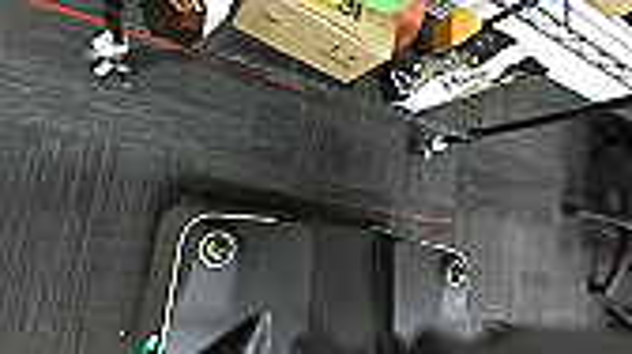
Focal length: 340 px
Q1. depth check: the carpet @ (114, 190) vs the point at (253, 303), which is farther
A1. The carpet @ (114, 190).

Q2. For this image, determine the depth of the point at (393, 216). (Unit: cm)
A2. Approximately 106.3 centimetres.

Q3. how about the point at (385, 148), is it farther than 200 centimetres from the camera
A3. No.

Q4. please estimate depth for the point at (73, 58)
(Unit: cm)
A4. Approximately 66.9 centimetres.

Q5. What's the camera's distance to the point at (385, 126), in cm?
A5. Approximately 106.7 centimetres.

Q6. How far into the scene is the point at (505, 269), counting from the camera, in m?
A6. Approximately 1.320 metres.

